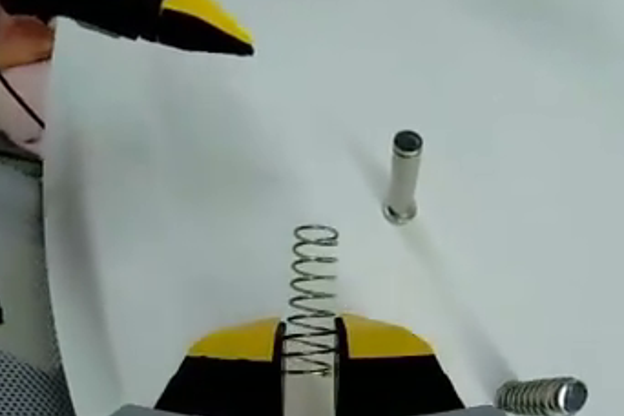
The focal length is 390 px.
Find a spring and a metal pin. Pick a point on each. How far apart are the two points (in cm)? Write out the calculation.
Spring: at (311, 340), depth ~ 11.8 cm
Metal pin: at (400, 208), depth ~ 18.1 cm
Gap in the image plane ~ 5.7 cm
Depth gap = 18.1 - 11.8 = 6.3 cm
Total distance = sqrt(gap in the image plane**2 + depth gap**2) = sqrt(5.7**2 + 6.3**2) = 8.5 cm
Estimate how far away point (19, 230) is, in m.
0.210
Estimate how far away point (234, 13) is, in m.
0.320
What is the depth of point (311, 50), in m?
0.273
